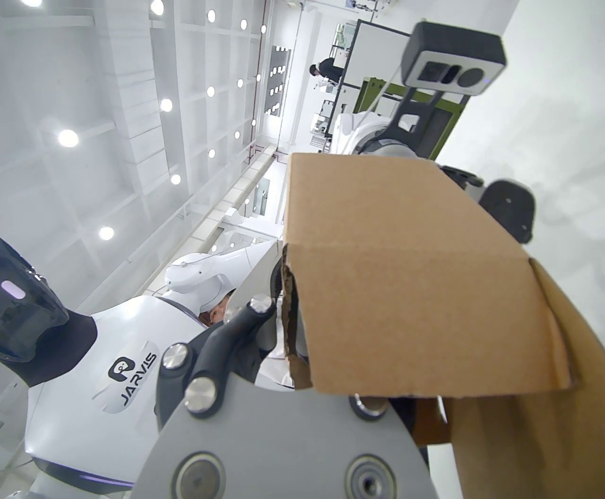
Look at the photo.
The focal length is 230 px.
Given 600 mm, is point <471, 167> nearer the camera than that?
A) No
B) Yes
B
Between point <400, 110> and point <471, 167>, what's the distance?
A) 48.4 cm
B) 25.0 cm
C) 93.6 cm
B
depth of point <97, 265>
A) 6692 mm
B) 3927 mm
B
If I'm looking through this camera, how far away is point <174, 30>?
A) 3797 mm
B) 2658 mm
A
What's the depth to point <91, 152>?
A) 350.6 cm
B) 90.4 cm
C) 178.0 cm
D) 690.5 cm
A
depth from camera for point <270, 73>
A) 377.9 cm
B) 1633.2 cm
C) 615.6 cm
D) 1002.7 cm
C
